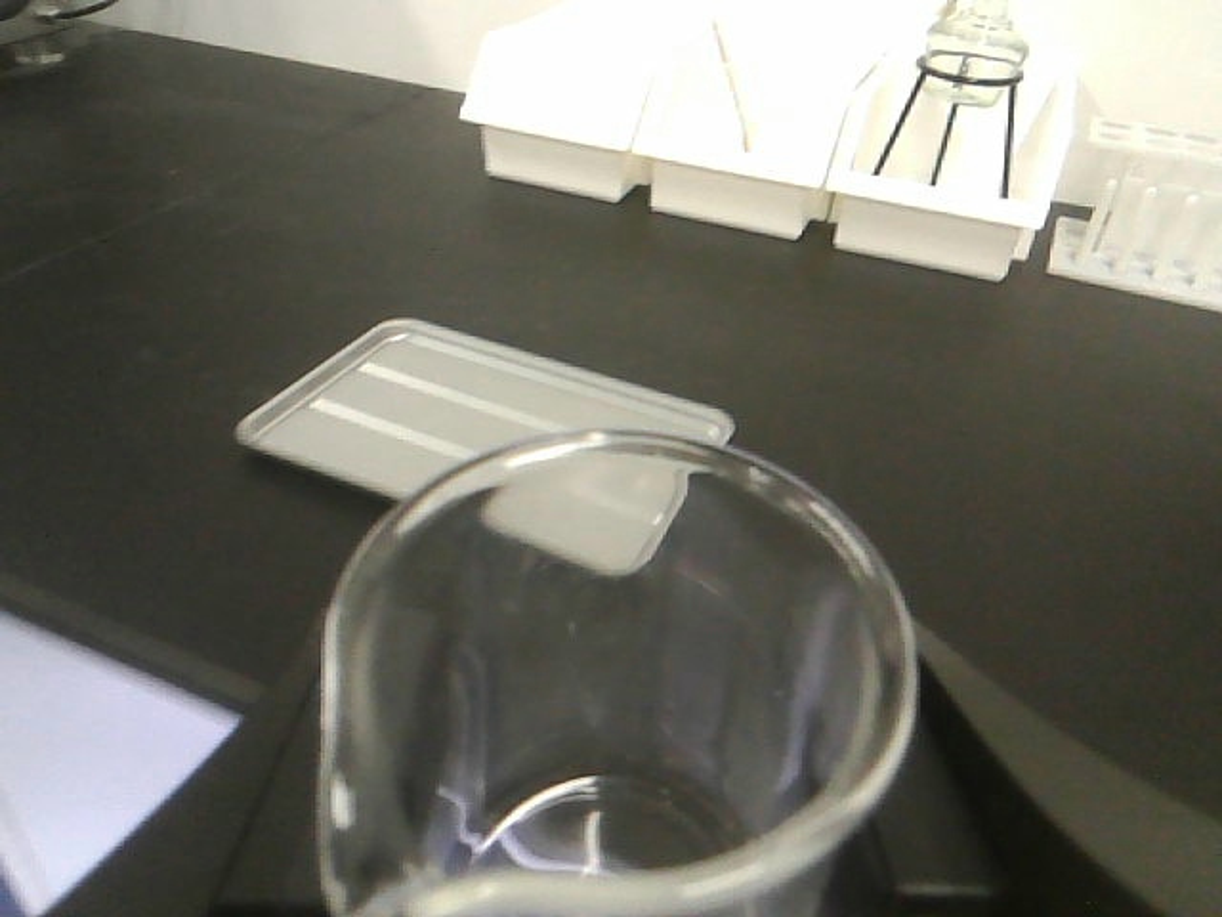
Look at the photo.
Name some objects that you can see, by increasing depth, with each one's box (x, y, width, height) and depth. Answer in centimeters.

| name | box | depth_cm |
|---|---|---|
| silver metal tray | [237, 319, 496, 180] | 54.0 |
| white plastic bin | [827, 50, 248, 231] | 69.9 |
| clear glass flask | [924, 0, 105, 107] | 71.6 |
| black metal tripod stand | [873, 53, 150, 146] | 73.1 |
| white plastic bin | [634, 0, 244, 239] | 85.3 |
| white plastic bin | [460, 0, 216, 203] | 86.0 |

